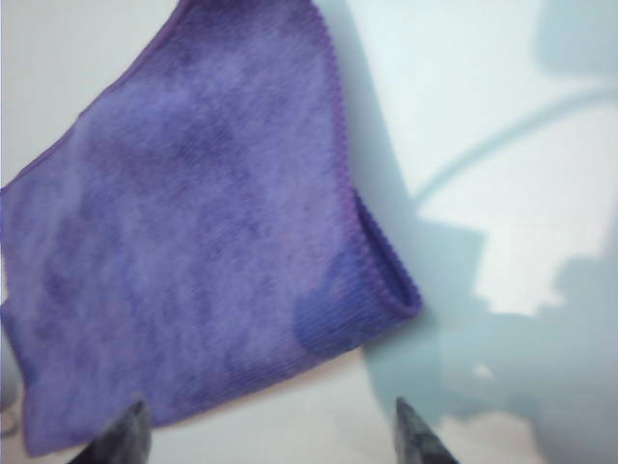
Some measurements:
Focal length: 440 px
Prompt: What left-right shift would put the TCP in line with the cloth seen at (196,251)?
1) right by 4.4 cm
2) left by 4.4 cm
Response: 2

Prompt: What's the distance to the cloth seen at (196,251) from the camera position?
1) 19.0 cm
2) 8.7 cm
Response: 1

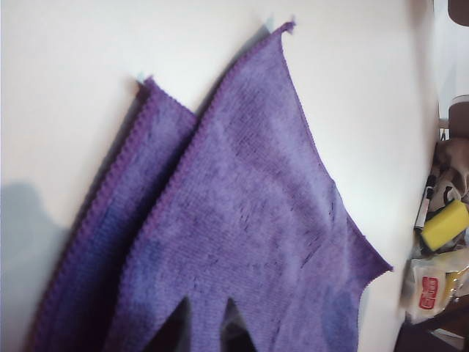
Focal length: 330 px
Prompt: What left-right shift would put the TCP in line with the cloth seen at (248,227)?
Response: Right by 1.2 cm

Prompt: What's the distance to the cloth seen at (248,227) from the camera position?
1) 59.4 cm
2) 31.7 cm
3) 17.0 cm
Response: 3

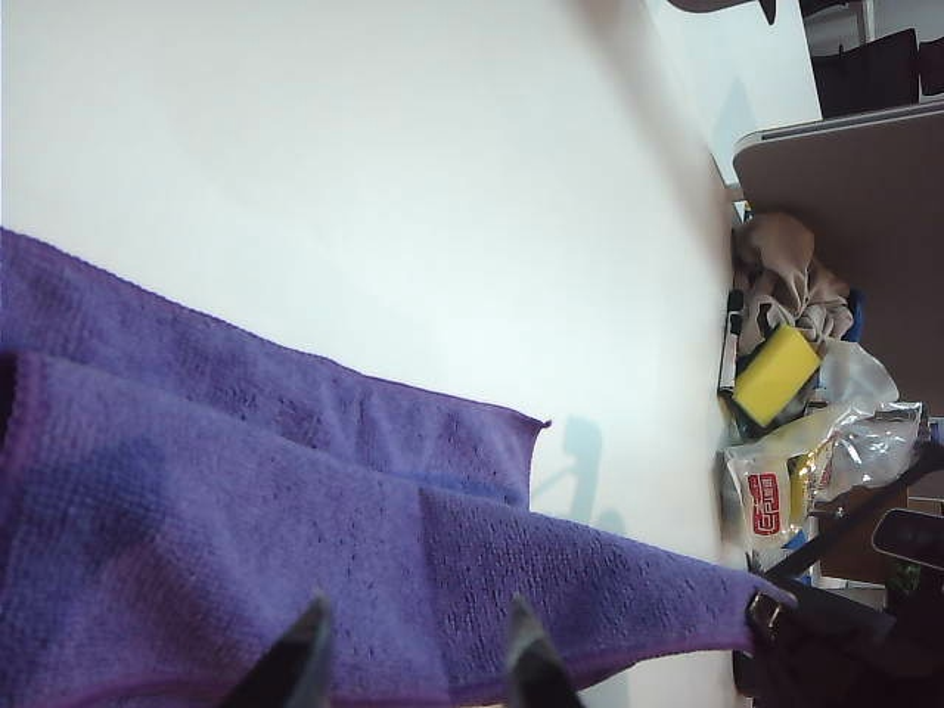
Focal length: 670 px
Prompt: What left-right shift would put the TCP in line with the cloth seen at (67,309)?
1) left by 9.5 cm
2) right by 9.5 cm
Response: 1

Prompt: What's the distance to the cloth seen at (67,309) from the camera position?
1) 16.7 cm
2) 31.6 cm
3) 8.9 cm
Response: 1

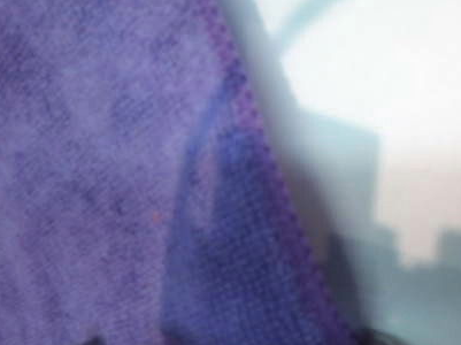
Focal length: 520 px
Prompt: What left-right shift would put the TCP in line with the cloth seen at (101,193)?
1) left by 3.6 cm
2) right by 3.6 cm
Response: 1

Prompt: What's the distance to the cloth seen at (101,193) from the camera position?
1) 24.3 cm
2) 12.3 cm
Response: 2

